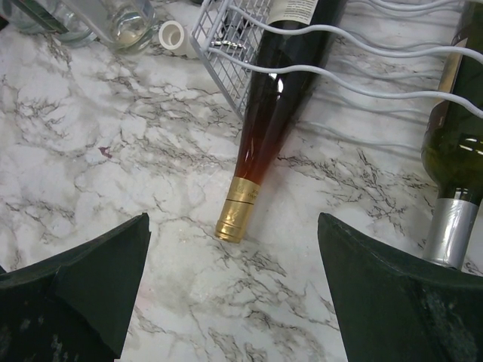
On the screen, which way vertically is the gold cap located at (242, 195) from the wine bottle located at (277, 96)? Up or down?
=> Down.
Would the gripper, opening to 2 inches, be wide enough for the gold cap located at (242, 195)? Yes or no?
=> Yes.
